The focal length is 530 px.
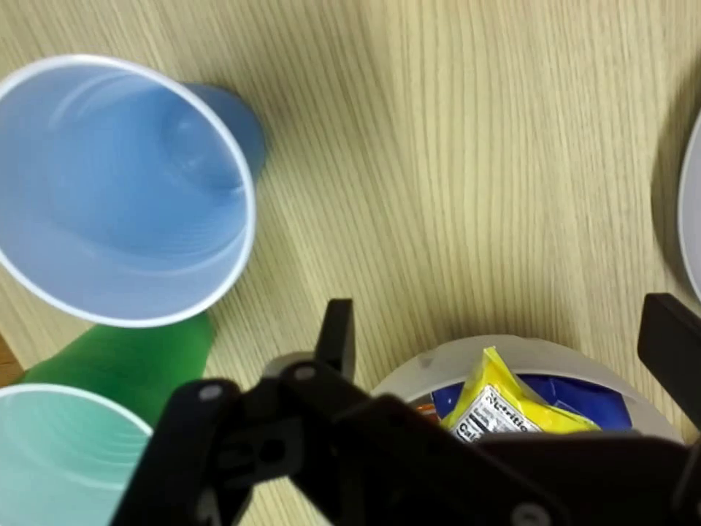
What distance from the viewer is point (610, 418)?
0.265m

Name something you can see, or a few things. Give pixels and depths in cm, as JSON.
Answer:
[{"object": "blue cup", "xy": [115, 182], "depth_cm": 24.4}, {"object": "green cup", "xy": [123, 358], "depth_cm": 24.9}]

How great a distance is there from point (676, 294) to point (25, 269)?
0.337m

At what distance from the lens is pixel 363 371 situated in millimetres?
347

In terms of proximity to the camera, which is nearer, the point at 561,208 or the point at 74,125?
the point at 74,125

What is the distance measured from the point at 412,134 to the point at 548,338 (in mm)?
156

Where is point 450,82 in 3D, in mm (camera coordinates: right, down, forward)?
(52, -94, 273)

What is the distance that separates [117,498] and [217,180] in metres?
0.167

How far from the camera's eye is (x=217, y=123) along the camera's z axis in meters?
0.172

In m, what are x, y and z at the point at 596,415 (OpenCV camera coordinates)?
(0.126, 0.078, 0.265)

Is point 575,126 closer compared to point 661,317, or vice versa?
point 661,317

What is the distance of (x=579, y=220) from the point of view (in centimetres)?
29.9

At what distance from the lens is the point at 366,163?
0.960 ft

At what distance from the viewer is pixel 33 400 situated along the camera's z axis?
0.877 ft

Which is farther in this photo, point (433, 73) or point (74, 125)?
point (433, 73)

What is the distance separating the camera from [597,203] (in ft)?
0.965

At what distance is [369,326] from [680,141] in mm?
207

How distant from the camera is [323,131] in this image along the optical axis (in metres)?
0.287
